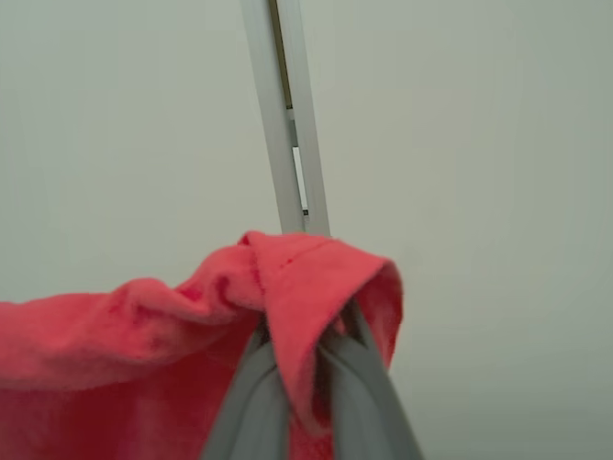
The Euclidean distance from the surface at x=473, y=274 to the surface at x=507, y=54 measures 0.303 meters.
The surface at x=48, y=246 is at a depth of 0.876 meters.
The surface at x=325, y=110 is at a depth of 0.663 meters.
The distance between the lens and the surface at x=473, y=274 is 0.675 meters.
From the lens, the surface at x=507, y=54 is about 0.585 meters away.
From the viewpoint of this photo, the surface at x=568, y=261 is 0.637 meters away.
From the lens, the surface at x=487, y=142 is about 0.620 meters away.
